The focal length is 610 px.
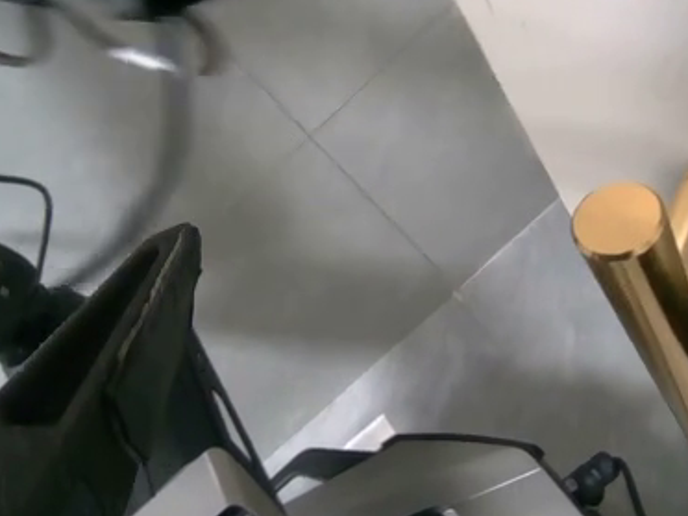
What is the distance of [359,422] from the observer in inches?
38.50

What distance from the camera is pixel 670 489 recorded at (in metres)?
0.65

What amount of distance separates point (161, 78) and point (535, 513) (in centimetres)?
53.2

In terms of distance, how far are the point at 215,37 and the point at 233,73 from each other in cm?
3.9

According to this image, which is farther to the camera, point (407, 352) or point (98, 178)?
point (407, 352)

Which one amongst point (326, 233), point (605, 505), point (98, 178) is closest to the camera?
point (605, 505)

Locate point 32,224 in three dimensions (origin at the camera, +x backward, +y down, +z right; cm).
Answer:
(-65.1, -3.5, -32.3)

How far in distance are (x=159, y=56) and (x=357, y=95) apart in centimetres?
21.2

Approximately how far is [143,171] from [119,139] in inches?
1.68

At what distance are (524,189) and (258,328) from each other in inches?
16.83

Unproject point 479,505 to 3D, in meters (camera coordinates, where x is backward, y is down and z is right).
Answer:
(-0.547, 0.229, 0.125)

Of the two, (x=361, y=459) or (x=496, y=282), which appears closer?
(x=361, y=459)

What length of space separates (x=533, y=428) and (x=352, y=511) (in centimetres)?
29.0

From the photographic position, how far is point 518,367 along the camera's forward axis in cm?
83.1

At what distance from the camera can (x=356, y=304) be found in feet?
2.91

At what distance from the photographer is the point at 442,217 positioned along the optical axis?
834 millimetres

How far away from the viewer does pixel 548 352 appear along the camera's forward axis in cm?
81.1

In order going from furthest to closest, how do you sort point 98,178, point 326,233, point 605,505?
point 326,233, point 98,178, point 605,505

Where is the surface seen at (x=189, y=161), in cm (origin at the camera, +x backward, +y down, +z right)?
(-66.2, -10.4, -16.5)

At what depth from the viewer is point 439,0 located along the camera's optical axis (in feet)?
2.10

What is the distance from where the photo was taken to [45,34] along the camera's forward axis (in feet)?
1.78

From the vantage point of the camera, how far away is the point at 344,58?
64.5cm
